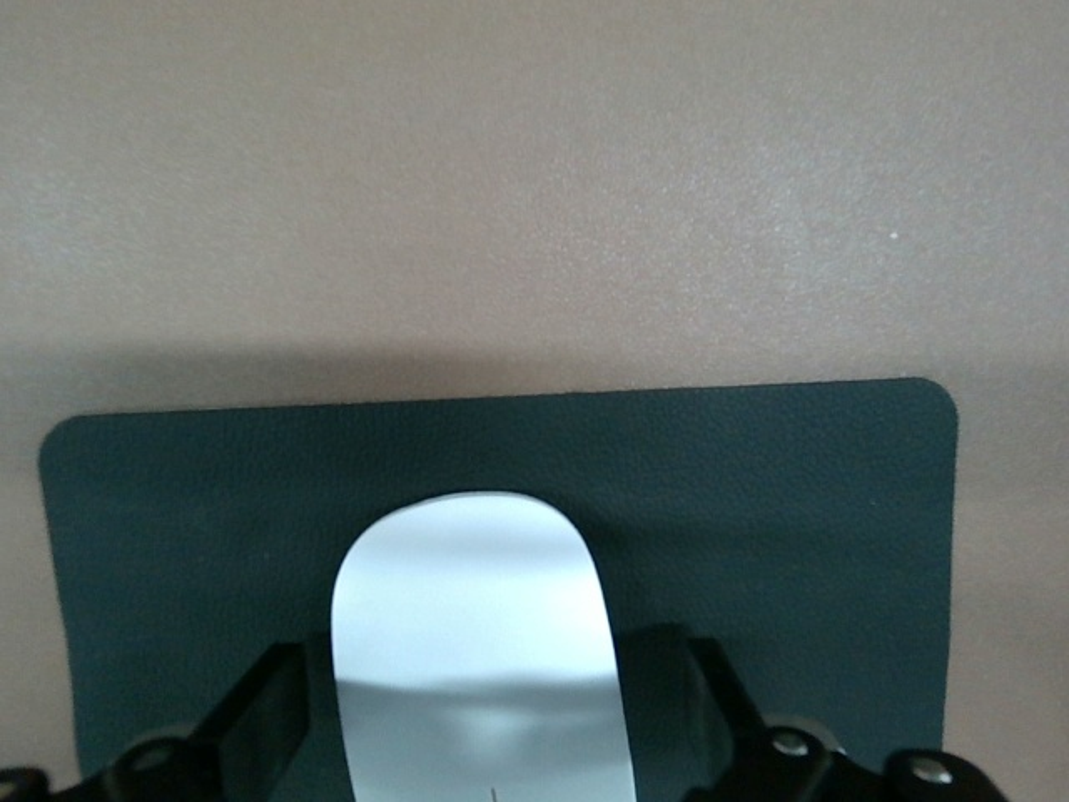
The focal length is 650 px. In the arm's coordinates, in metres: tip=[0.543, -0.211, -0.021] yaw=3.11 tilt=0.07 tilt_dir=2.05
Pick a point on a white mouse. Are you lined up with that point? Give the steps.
White mouse: pixel (473, 635)
Where the gripper would land: (499, 653)
Offset right in the image: about -0.005 m
Offset up in the image: about 0.016 m
Image right, in the arm's axes = (cos(yaw), sin(yaw)) = (cos(3.11), sin(3.11)) = (-1.000, 0.032)
Image up, in the arm's axes = (-sin(yaw), cos(yaw)) = (-0.032, -1.000)
Move = offset right * image right + offset up * image up = -0.005 * (-1.000, 0.032) + 0.016 * (-0.032, -1.000) = (0.004, -0.016) m
New position = tip + move = (0.543, -0.211) + (0.004, -0.016) = (0.547, -0.227) m
Distance to move = sqrt(0.004^2 + (-0.016)^2) = 0.016 m
Lined up (within 0.02 m)? 0.016 < 0.02, so yes
